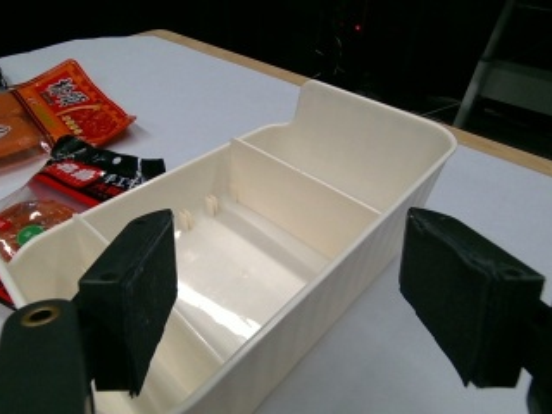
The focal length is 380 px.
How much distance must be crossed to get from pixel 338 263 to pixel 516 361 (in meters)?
0.081

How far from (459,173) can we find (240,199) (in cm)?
21.6

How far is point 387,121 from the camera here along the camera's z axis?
0.848 ft

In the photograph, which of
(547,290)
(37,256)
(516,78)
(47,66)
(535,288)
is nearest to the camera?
(535,288)

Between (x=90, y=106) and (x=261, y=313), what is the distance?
322 mm

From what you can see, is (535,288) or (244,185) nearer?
(535,288)

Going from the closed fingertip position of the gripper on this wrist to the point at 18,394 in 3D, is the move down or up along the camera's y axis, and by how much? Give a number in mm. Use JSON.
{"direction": "down", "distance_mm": 18}

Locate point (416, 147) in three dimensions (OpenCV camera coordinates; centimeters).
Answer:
(9.2, -3.9, 25.1)

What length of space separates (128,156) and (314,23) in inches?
58.51

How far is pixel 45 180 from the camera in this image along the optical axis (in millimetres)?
286

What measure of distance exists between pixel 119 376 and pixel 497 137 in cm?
208.4

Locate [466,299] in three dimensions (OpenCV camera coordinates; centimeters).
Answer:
(3.5, 1.7, 7.1)

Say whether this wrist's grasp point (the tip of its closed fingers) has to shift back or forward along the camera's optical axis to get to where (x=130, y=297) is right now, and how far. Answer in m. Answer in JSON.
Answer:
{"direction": "back", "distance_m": 0.048}

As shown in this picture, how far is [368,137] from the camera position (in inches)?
10.67

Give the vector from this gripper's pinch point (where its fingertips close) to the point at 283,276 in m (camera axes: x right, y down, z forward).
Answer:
(0.002, 0.040, 0.140)

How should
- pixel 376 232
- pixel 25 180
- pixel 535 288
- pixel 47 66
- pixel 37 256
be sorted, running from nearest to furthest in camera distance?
1. pixel 535 288
2. pixel 376 232
3. pixel 37 256
4. pixel 25 180
5. pixel 47 66

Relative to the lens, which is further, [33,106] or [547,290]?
[33,106]

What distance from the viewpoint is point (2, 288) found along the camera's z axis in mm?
217

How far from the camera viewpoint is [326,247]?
262 millimetres

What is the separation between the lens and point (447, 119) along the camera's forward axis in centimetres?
188.1

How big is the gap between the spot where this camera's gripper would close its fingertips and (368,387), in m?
0.136

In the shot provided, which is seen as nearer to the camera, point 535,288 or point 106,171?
point 535,288

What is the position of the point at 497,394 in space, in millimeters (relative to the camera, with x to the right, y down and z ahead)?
(119, 101, 207)

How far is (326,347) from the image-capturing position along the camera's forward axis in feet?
0.718

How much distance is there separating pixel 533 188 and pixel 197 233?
1.011ft

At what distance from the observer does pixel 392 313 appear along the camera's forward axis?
0.789ft

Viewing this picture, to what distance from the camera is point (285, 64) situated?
1.731 meters
